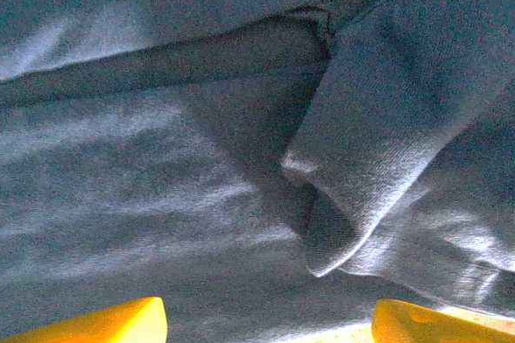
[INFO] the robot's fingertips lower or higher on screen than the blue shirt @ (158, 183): lower
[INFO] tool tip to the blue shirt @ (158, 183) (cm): 6.1
